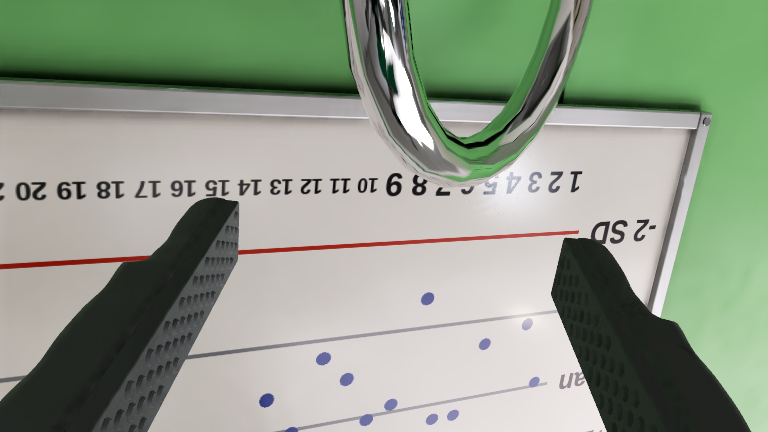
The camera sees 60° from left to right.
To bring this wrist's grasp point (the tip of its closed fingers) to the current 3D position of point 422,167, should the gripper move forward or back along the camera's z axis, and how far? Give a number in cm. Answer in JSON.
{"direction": "forward", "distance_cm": 9.3}

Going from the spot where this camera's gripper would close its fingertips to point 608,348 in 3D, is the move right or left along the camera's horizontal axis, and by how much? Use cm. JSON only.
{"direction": "right", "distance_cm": 3.9}

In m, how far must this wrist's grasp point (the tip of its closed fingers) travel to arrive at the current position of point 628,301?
0.058

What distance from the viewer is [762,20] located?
53.1 centimetres

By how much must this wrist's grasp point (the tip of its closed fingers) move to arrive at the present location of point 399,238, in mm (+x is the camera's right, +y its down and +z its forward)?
(7, 7, 274)

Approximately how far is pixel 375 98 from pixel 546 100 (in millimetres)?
143

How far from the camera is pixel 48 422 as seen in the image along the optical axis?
0.086 meters

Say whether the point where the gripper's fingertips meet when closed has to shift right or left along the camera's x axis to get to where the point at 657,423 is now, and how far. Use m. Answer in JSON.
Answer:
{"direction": "right", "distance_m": 0.039}

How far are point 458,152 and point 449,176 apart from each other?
0.036ft

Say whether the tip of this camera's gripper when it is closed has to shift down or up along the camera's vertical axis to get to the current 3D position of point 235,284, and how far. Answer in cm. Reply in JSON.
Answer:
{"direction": "down", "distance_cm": 3.4}

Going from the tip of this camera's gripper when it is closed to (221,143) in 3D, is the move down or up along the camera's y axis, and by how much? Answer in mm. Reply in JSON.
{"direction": "up", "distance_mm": 49}

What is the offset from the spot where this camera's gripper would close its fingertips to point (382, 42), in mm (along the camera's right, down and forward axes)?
(-4, -65, 46)

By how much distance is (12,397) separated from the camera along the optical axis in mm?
90

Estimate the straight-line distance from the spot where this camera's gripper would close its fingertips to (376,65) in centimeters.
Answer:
7.7

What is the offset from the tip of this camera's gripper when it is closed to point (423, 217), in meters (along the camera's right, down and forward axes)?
(0.023, -0.007, 0.277)

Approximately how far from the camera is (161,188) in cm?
36.5

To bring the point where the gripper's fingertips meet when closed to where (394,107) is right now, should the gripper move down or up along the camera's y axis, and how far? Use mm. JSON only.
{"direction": "up", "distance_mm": 46}

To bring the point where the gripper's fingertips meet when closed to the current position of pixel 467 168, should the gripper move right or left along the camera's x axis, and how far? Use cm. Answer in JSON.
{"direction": "right", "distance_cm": 3.2}

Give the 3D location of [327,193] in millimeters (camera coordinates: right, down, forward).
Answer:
(-35, -14, 409)
